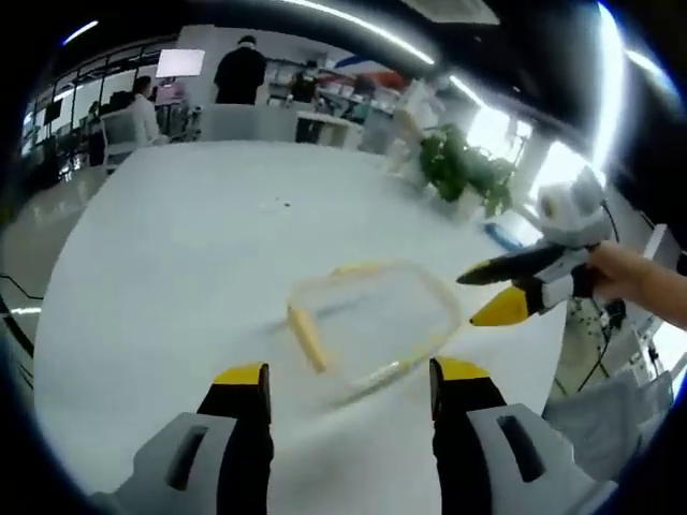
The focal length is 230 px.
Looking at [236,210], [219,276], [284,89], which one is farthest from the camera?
[284,89]

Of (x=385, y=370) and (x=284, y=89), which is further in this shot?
(x=284, y=89)

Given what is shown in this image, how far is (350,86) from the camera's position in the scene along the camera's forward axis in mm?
3997

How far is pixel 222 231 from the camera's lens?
0.33 metres

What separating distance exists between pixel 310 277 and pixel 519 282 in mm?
251

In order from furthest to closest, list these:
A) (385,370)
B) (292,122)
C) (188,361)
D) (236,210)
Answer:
(292,122), (236,210), (385,370), (188,361)

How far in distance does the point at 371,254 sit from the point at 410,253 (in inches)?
3.53

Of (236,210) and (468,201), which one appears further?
(468,201)

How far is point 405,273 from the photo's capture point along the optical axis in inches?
14.90

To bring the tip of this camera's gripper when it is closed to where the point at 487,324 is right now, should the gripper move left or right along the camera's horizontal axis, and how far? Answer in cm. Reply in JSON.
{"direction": "right", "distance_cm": 11.7}

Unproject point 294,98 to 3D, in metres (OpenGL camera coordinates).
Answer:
(-0.949, 2.704, -3.101)

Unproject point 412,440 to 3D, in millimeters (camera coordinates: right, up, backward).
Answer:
(62, -181, -166)

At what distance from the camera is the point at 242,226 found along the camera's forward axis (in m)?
0.35

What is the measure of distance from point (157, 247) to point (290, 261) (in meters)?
0.22

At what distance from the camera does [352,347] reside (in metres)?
0.24

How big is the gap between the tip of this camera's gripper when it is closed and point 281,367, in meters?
0.11

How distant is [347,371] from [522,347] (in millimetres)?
335

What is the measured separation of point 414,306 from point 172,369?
32.0 centimetres

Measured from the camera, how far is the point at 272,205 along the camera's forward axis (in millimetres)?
427

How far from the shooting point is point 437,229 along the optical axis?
57.6cm

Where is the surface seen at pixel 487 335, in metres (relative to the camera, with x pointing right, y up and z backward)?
(0.227, -0.129, -0.312)

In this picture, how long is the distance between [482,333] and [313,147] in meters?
0.94

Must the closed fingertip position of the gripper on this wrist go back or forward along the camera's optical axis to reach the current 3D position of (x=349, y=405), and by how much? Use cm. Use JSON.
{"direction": "forward", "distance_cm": 6.2}

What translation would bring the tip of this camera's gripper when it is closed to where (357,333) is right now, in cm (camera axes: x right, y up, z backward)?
(1.1, -3.9, -13.5)

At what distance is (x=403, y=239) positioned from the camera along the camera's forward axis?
1.540 feet

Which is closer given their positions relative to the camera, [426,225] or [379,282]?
[379,282]

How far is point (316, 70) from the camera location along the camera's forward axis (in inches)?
121.76
